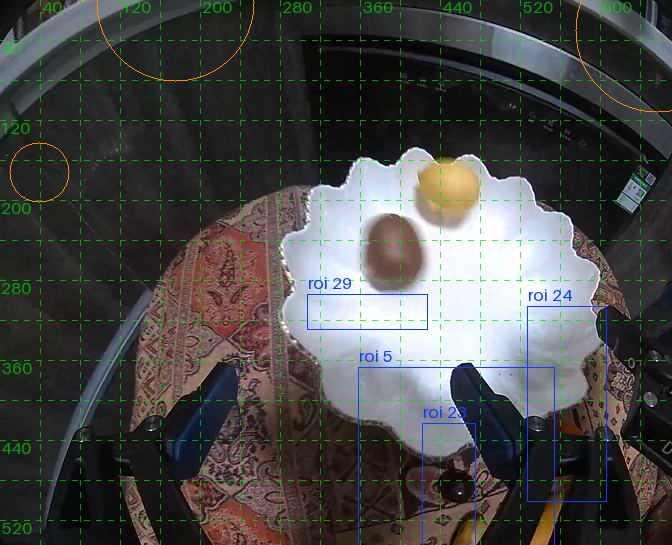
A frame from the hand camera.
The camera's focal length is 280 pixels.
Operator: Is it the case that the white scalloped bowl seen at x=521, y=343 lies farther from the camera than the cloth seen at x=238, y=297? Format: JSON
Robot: {"value": false}
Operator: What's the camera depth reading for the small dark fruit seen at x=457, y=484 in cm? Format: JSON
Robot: {"value_cm": 14.8}
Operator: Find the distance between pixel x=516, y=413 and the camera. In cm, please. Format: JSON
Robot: {"value_cm": 6.7}
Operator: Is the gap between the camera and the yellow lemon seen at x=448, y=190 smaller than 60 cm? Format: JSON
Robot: {"value": true}
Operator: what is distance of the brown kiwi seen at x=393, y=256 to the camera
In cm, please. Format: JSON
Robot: {"value_cm": 23.2}
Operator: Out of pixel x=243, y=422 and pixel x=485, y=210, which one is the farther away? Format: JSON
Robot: {"value": "pixel x=485, y=210"}
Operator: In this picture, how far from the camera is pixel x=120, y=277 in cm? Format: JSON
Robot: {"value_cm": 30.0}
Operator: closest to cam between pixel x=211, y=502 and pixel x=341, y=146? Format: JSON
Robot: {"value": "pixel x=211, y=502"}
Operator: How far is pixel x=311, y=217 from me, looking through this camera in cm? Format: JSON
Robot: {"value_cm": 24.1}
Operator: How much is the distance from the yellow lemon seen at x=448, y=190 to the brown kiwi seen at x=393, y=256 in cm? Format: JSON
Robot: {"value_cm": 8.7}
